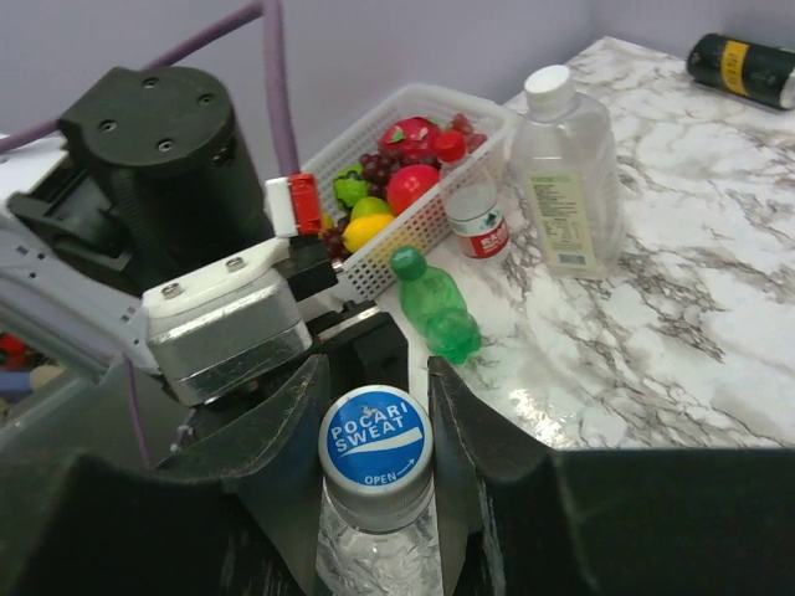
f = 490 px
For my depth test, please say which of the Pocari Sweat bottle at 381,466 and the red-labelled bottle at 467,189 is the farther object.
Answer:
red-labelled bottle
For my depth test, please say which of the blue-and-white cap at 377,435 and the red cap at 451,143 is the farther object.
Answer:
red cap
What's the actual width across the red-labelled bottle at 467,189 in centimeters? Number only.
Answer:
6.2
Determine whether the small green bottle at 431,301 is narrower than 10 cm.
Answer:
yes
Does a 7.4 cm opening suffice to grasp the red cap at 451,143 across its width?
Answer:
yes
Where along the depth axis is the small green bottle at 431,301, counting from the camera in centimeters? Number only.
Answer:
47.2
